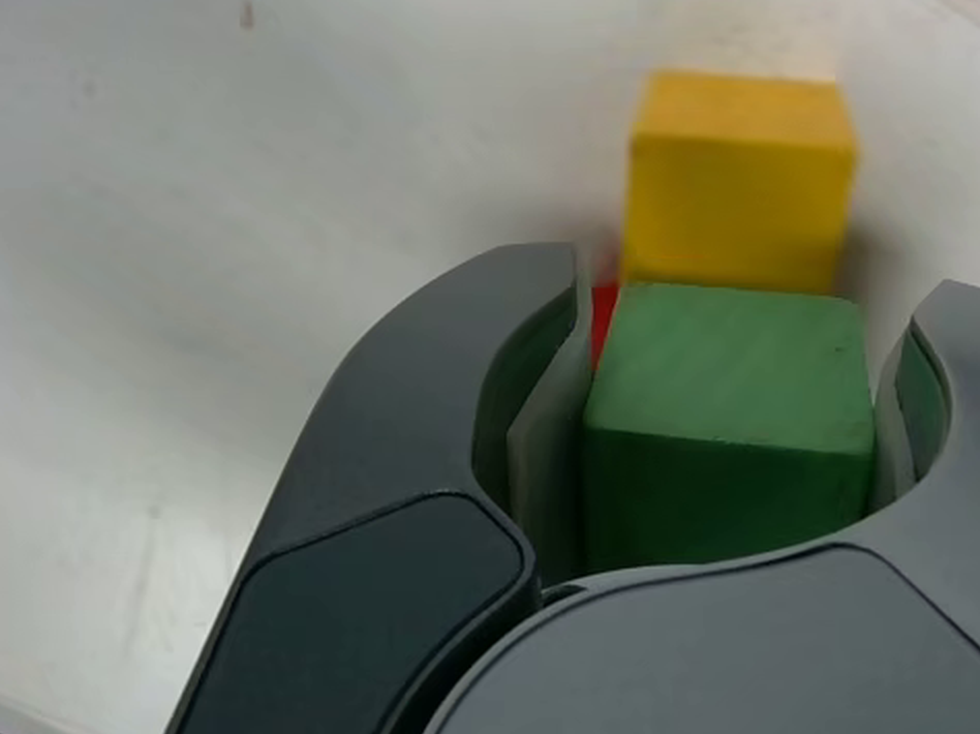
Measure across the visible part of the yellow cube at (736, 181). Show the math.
Actual size ≈ 3.6 cm
Edges: (630, 173), (849, 190)
Size in the image = √((849 - 630)² + (190 - 173)²) = 220 px
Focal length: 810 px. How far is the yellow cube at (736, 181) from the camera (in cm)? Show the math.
Distance from the camera = focal length · actual size / size in the image = 810 · 3.6 / 220 = 13.3 cm
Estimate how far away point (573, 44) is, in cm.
17.0
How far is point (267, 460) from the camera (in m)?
0.26
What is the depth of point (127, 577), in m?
0.30
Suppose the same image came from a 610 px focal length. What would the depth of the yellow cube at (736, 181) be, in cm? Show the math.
Distance from the camera = focal length · actual size / size in the image = 610 · 3.6 / 220 = 10.0 cm
